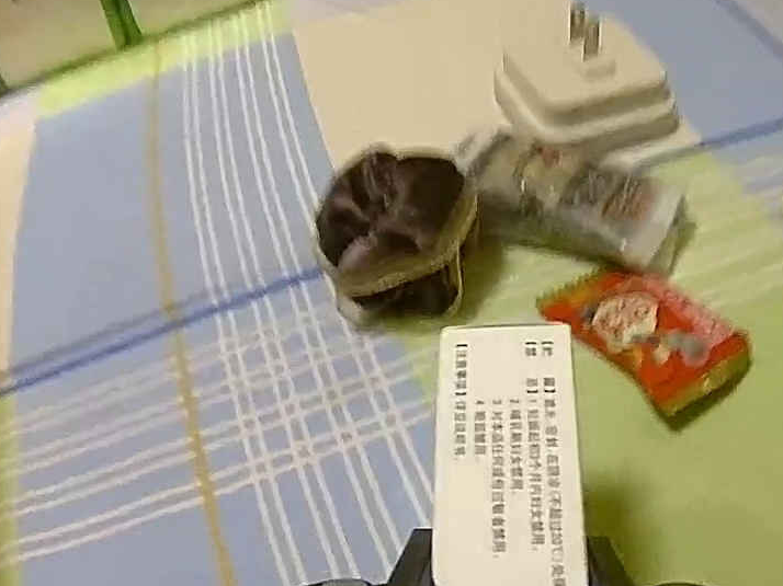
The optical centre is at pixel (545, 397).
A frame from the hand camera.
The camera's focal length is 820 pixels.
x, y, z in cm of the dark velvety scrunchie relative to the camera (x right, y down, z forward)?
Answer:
[-3.7, -3.9, 25.5]
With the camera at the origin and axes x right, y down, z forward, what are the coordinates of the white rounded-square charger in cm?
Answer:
[2.8, -10.2, 30.9]
